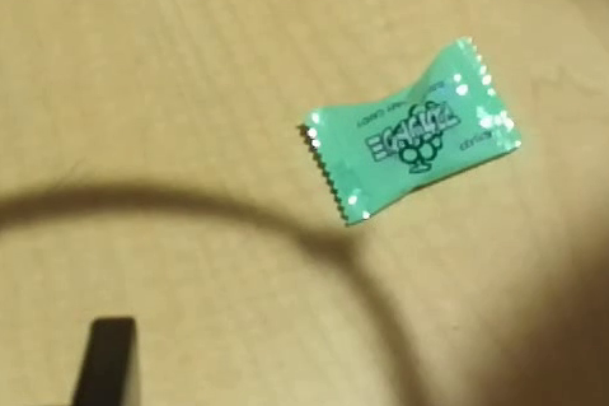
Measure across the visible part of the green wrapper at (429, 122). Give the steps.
Physical size ≈ 5.7 cm
Edge pixels: (323, 174), (496, 90)
Size in pixels = √((496 - 323)² + (174 - 90)²) = 192 px
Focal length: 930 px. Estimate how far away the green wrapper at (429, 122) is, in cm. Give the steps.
Distance from the camera = focal length · physical size / size in pixels = 930 · 5.7 / 192 = 27.6 cm
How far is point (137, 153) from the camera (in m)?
0.291
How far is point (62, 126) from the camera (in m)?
0.297
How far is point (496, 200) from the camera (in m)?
0.275
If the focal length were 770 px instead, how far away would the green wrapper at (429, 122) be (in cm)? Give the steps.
Distance from the camera = focal length · physical size / size in pixels = 770 · 5.7 / 192 = 22.9 cm
